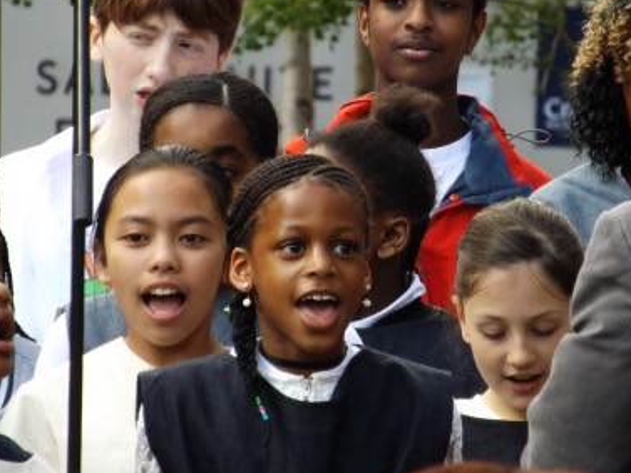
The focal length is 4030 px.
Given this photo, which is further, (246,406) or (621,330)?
(246,406)

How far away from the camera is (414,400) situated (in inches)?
314

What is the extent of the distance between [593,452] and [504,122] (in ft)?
117

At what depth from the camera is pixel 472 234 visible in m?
9.24

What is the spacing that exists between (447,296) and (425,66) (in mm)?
970

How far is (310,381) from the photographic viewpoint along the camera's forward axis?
26.2 feet

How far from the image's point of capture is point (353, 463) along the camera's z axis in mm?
7762

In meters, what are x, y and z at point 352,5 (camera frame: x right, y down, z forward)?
(0.28, -1.74, 30.25)

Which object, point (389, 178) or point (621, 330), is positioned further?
point (389, 178)

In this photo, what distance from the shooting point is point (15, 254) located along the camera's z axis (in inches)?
417

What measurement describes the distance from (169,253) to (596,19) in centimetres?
186

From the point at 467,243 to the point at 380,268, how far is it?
0.50m

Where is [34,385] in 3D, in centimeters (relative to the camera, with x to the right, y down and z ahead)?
(-60, 32, 866)

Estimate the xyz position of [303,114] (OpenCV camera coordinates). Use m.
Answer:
(-0.10, -1.09, 35.90)

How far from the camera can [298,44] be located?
35.4m

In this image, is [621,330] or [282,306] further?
[282,306]

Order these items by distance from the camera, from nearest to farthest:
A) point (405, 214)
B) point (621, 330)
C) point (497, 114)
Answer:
point (621, 330) → point (405, 214) → point (497, 114)

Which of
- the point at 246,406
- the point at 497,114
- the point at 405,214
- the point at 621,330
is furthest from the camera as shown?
the point at 497,114

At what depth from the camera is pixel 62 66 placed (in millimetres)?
40934

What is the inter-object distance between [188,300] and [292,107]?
2711cm

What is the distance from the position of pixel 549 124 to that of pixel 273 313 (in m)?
34.0

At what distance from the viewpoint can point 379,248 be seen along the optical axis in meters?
9.75

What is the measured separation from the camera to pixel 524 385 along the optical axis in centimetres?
873
